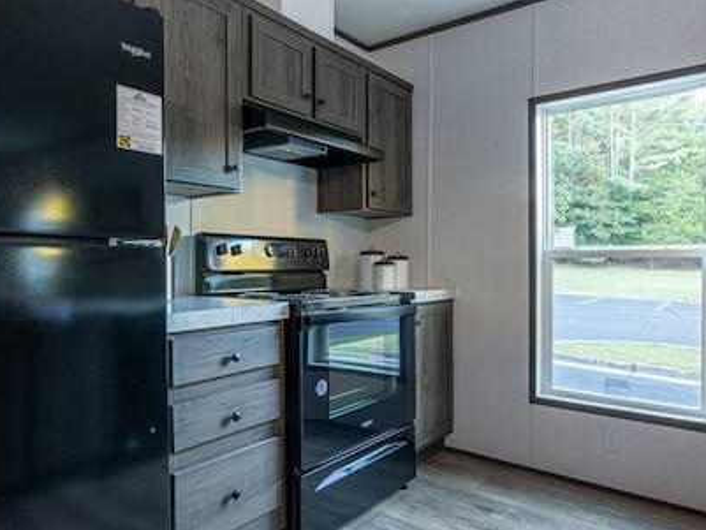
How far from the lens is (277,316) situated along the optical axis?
1.85 metres

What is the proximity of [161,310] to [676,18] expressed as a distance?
2.45 metres

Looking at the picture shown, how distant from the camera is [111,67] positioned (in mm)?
1053

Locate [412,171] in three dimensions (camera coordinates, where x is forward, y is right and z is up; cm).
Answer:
(308, 35, 55)

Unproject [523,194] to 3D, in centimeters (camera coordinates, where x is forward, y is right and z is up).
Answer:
(267, 87, 36)

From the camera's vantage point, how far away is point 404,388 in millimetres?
2423

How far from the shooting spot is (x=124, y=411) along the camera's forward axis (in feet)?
3.53

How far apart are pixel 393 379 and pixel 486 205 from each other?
109 cm

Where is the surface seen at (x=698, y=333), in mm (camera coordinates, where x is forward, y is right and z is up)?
(2289, 1501, -300)

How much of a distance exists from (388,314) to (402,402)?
0.43m

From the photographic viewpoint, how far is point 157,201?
114 centimetres

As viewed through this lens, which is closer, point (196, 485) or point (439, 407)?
point (196, 485)

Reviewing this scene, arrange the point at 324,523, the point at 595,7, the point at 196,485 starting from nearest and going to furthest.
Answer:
the point at 196,485 < the point at 324,523 < the point at 595,7

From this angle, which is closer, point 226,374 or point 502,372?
point 226,374

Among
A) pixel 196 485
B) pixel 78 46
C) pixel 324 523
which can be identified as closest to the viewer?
pixel 78 46

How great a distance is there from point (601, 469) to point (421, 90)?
220cm

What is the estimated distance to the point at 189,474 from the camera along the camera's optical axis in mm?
1534

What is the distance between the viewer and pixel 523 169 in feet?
8.79

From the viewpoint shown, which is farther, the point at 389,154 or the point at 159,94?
the point at 389,154

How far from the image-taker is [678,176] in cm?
234

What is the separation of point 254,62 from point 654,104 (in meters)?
1.80

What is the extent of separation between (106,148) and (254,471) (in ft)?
3.88

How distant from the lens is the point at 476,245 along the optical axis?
2.84 m
